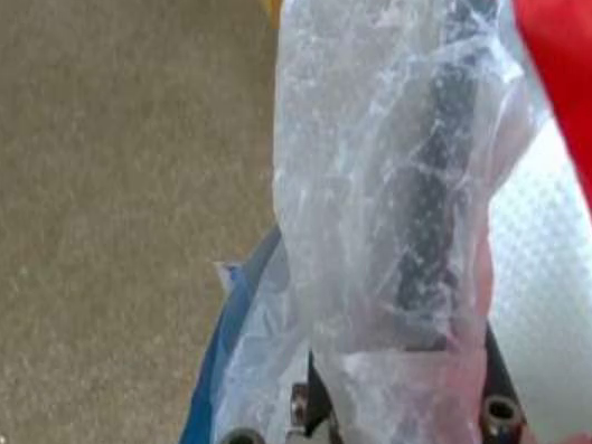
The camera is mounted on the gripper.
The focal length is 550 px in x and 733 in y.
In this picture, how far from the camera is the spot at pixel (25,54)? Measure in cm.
Approximately 62.4 cm.

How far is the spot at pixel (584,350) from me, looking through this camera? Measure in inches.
Approximately 5.9 in.

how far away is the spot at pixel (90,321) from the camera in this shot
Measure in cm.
Approximately 47.6 cm.

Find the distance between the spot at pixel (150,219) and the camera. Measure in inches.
Approximately 21.0 in.

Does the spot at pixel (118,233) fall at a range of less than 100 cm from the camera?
Yes.

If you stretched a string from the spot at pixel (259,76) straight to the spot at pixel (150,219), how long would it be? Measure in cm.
Approximately 19.4 cm.

